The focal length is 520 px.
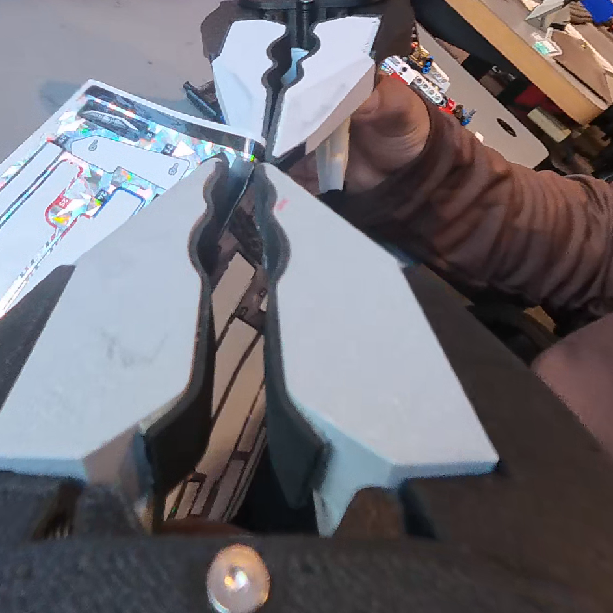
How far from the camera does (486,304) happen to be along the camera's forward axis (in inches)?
17.39

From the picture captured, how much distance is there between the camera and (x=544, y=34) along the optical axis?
870 millimetres

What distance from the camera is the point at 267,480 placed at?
22.0cm

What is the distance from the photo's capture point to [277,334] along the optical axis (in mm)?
79

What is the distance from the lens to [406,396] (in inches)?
3.05

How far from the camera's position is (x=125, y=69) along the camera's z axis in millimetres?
296

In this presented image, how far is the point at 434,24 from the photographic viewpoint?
803mm

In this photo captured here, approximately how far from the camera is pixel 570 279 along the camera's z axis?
424mm
